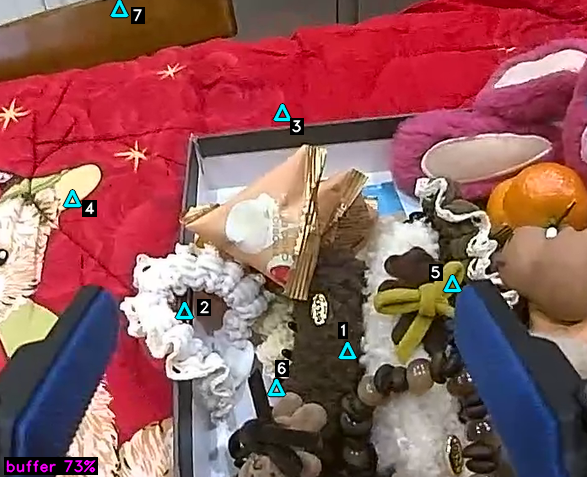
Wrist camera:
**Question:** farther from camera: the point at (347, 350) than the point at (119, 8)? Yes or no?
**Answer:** No.

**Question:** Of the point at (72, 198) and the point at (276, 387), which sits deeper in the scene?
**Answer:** The point at (72, 198).

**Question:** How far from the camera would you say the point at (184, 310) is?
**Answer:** 8.0 in.

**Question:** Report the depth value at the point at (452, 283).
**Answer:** 6.8 in.

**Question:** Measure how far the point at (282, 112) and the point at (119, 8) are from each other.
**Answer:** 10.1 in.

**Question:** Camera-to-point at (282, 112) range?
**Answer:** 13.1 in.

